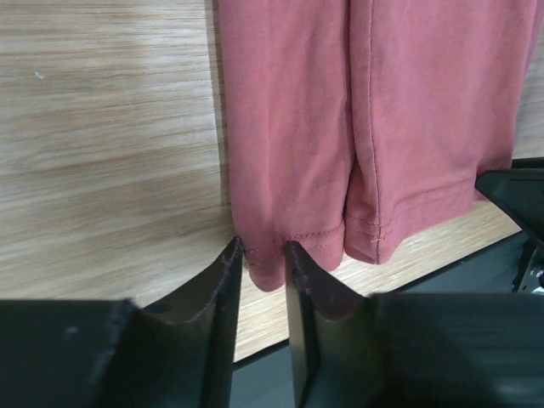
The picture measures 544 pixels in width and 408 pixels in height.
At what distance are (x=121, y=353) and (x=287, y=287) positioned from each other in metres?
0.104

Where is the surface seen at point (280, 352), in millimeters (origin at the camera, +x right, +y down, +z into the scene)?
(5, 89, 201)

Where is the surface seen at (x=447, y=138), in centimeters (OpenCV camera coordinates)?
(9.4, -3.7, 17.9)

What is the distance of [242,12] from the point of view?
0.360ft

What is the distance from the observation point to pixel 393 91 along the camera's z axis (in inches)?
5.66

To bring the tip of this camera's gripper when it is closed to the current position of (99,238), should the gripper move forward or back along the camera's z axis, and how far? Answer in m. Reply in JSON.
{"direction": "back", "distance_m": 0.026}

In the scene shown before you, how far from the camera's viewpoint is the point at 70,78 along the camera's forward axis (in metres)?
0.099

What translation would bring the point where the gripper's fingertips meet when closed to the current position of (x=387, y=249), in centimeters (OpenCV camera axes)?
(5.6, 0.2, 0.5)

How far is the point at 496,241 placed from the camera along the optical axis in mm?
285

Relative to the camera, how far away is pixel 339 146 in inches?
5.85

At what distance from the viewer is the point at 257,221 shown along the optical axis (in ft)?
0.464

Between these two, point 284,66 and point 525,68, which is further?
point 525,68

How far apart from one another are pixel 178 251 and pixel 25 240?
0.053 meters

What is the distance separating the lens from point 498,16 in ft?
0.557

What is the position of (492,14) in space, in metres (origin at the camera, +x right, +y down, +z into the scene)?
(0.111, -0.097, 0.167)

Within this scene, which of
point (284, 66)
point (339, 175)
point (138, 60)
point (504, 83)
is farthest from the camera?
point (504, 83)

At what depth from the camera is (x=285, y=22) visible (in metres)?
0.120

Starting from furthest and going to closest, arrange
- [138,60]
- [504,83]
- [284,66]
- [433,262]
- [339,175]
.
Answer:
1. [433,262]
2. [504,83]
3. [339,175]
4. [284,66]
5. [138,60]

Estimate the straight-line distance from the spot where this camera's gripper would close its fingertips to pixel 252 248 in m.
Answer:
0.006

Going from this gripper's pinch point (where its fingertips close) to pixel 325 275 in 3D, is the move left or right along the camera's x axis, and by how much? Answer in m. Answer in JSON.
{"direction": "right", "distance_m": 0.019}

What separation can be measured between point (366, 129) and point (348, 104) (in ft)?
0.045

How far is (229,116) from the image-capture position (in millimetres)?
125

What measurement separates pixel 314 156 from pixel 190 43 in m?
0.066

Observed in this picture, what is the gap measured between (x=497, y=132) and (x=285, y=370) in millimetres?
195

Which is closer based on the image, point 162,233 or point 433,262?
point 162,233

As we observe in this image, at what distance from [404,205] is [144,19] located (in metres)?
0.138

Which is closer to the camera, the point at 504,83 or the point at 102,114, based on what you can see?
the point at 102,114
